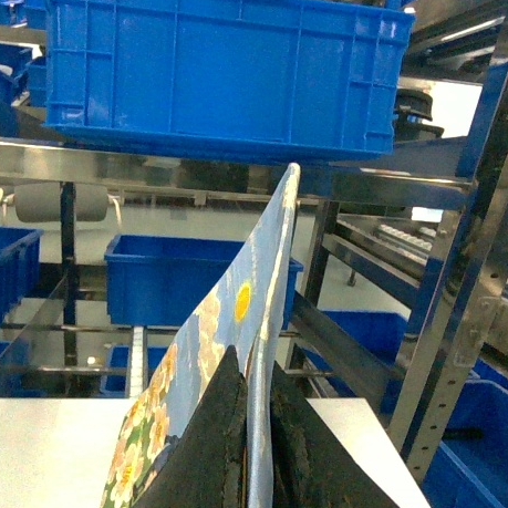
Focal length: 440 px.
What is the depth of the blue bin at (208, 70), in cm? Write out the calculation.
Actual size ≈ 39.4 cm
Edges: (49, 57), (395, 87)
Size in the image = √((395 − 49)² + (87 − 57)²) = 347 px
Distance from the camera = focal length × actual size / size in the image = 440 × 39.4 / 347 = 50.0 cm
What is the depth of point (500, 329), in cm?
67.8
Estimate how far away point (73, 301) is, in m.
1.25
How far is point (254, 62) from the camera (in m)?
0.49
